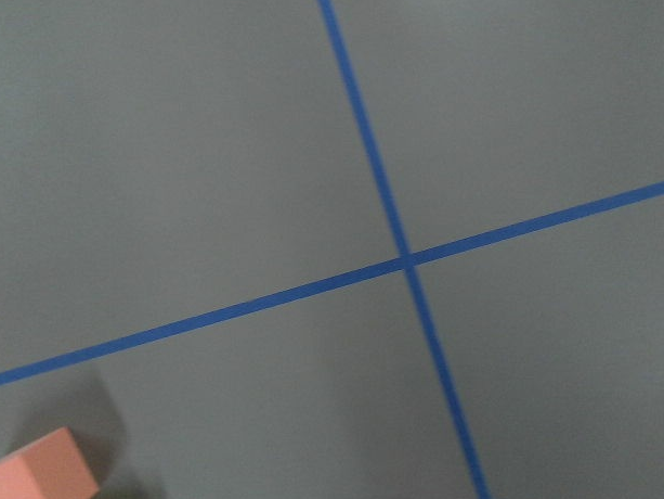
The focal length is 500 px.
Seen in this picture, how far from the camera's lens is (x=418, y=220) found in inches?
15.92

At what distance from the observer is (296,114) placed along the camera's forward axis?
1.335 feet

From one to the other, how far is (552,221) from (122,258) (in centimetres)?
35.0

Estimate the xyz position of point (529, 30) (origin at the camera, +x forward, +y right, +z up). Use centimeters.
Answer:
(39.8, 15.6, 17.3)

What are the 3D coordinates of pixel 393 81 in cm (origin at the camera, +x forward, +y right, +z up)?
(40.3, 4.9, 13.4)

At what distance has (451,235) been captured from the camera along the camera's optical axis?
40.4cm

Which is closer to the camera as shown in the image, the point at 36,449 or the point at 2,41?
the point at 36,449

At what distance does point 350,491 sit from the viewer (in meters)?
0.409

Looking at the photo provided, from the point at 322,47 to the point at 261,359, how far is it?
0.844 feet

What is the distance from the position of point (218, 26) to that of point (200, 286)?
0.693ft

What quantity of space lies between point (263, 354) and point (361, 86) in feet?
0.756

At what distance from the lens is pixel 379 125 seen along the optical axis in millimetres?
404

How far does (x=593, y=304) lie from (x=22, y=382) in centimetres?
47.2

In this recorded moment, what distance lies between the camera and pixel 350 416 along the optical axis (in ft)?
1.340

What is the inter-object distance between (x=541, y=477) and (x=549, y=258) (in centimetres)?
17.7

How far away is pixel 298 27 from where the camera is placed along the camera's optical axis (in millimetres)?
406

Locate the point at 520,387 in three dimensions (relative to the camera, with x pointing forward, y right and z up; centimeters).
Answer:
(40.4, 15.2, -11.1)

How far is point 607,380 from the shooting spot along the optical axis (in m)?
0.401

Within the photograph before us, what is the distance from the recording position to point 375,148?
404 mm

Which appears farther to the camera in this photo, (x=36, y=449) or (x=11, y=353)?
(x=11, y=353)
